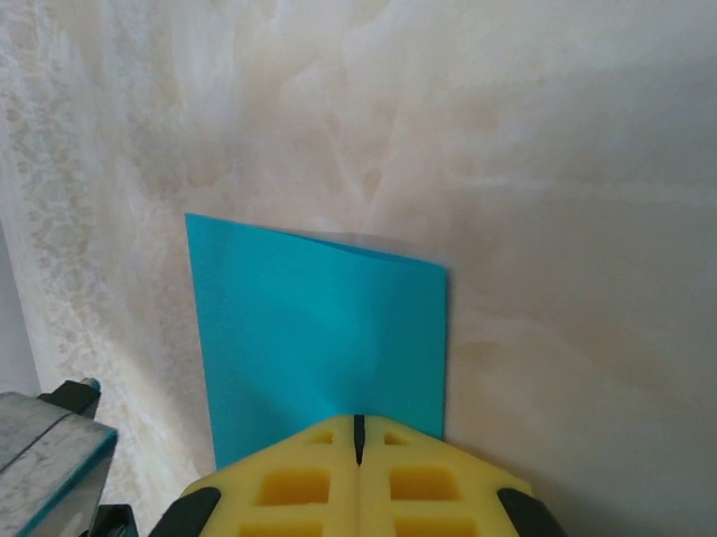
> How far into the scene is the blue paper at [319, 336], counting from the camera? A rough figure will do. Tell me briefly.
Measured from the camera, the blue paper at [319, 336] is 99 millimetres away.
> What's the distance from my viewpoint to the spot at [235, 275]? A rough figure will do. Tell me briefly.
In camera coordinates, the spot at [235, 275] has a depth of 121 millimetres.
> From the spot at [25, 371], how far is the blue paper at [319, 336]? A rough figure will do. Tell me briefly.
The 3D distance between the spot at [25, 371] and the blue paper at [319, 336] comes to 623 millimetres.
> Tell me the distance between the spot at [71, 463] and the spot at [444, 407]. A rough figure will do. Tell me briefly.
The straight-line distance between the spot at [71, 463] and the spot at [444, 407] is 68 millimetres.
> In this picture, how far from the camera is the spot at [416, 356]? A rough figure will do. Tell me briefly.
The spot at [416, 356] has a depth from the camera of 80 millimetres.
